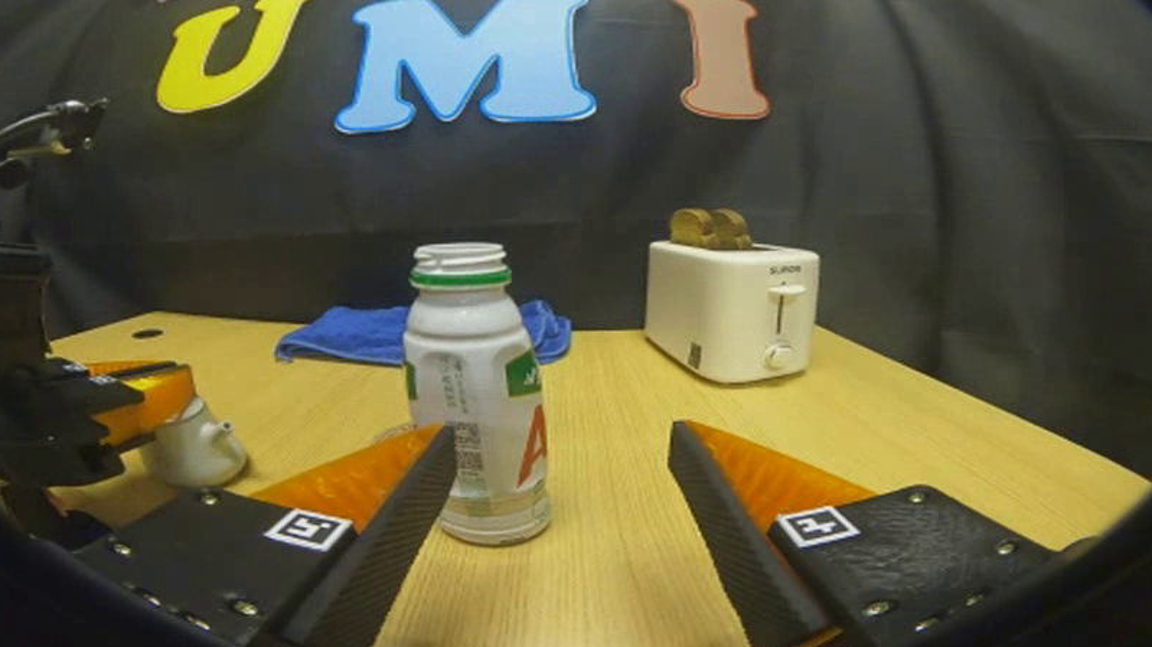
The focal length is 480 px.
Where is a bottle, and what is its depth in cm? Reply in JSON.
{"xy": [472, 366], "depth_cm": 17.0}
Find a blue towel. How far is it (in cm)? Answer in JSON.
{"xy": [349, 335], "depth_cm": 51.7}
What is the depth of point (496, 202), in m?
0.590
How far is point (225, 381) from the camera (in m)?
0.387
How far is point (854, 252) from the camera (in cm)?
60.0
